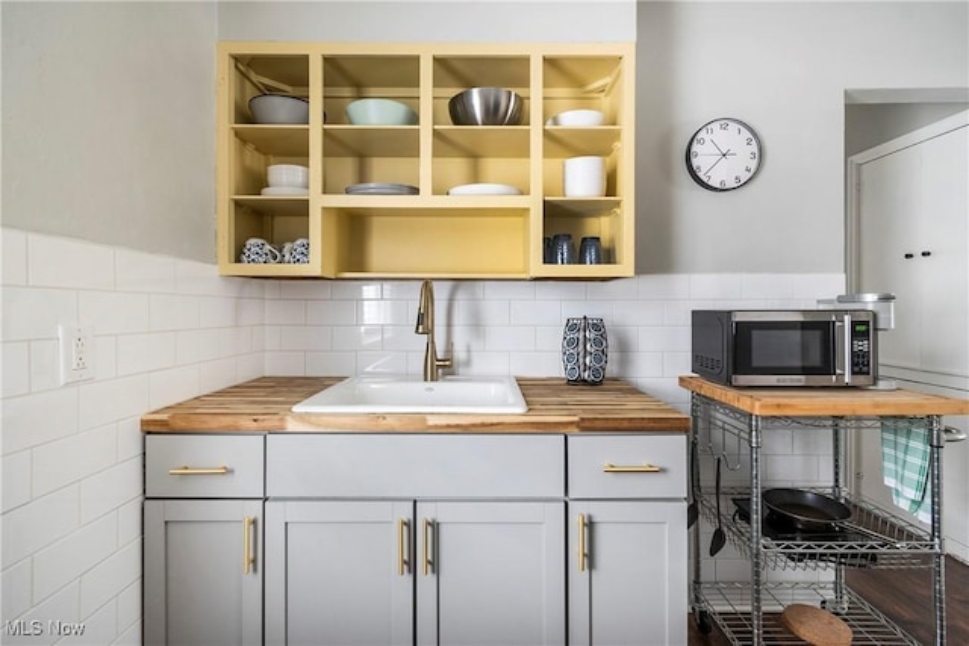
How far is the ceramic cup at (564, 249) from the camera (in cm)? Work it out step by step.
Opposite edges: (563, 233), (563, 265)
Physical span ~ 11.4 cm
Span in pixels = 265 - 233 = 32 px
Focal length ~ 530 px
Distance = focal length * physical span / span in pixels = 530 * 11.4 / 32 = 188.8 cm
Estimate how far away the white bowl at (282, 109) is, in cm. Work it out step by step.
Opposite edges: (248, 108), (309, 108)
Physical span ~ 21.3 cm
Span in pixels = 309 - 248 = 61 px
Distance = focal length * physical span / span in pixels = 530 * 21.3 / 61 = 185.1 cm
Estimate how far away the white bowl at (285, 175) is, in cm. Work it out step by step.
Opposite edges: (266, 175), (308, 176)
Physical span ~ 14.9 cm
Span in pixels = sqrt((308 - 266)**2 + (176 - 175)**2) = 42 px
Distance = focal length * physical span / span in pixels = 530 * 14.9 / 42 = 188.0 cm
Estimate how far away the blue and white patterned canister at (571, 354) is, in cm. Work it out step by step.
Opposite edges: (573, 317), (573, 383)
Physical span ~ 25.1 cm
Span in pixels = 383 - 317 = 66 px
Distance = focal length * physical span / span in pixels = 530 * 25.1 / 66 = 201.6 cm
